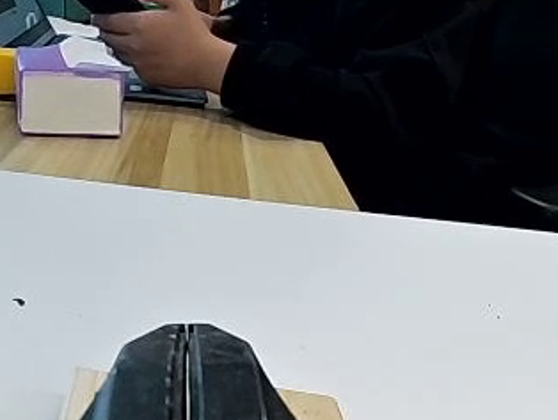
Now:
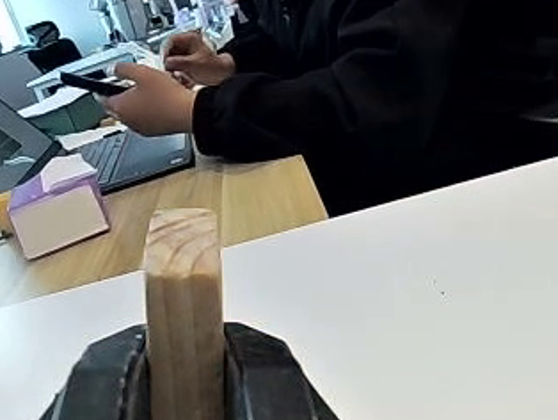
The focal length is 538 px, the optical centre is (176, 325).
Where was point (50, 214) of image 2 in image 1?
[66, 93]
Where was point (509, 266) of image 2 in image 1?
[534, 311]
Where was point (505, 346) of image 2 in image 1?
[543, 377]
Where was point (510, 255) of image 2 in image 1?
[535, 302]
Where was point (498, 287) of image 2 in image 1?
[529, 326]
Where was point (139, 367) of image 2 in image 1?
on the gripper
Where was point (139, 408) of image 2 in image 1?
on the gripper
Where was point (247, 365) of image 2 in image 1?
on the gripper
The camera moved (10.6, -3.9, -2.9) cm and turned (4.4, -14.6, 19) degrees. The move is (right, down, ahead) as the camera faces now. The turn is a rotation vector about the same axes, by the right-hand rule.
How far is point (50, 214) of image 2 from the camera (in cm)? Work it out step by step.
Match in image 1: (66, 93)
Lens distortion: small
Corrected for the turn = (66, 93) rotated by (-4.4, 14.6, -19) degrees = (145, 170)
Parallax in x = 145 − 50 = 95 px
Pixels from centre = 145 − 176 = -31 px
Depth = (focal length × move right − pixels from centre × move ahead) / parallax = (538 × 10.6 − (-31) × (-2.9)) / 95 = (5702.8 − 89.9) / 95 = 5612.9 / 95 = 59.1 cm
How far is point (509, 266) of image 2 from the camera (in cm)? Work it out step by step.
Match in image 1: (534, 311)
Lens distortion: small
Corrected for the turn = (534, 311) rotated by (-4.4, 14.6, -19) degrees = (746, 184)
Parallax in x = 746 − 509 = 237 px
Pixels from centre = 746 − 176 = 570 px
Depth = (focal length × move right − pixels from centre × move ahead) / parallax = (538 × 10.6 − 570 × (-2.9)) / 237 = (5702.8 − (-1653)) / 237 = 7355.8 / 237 = 31.0 cm
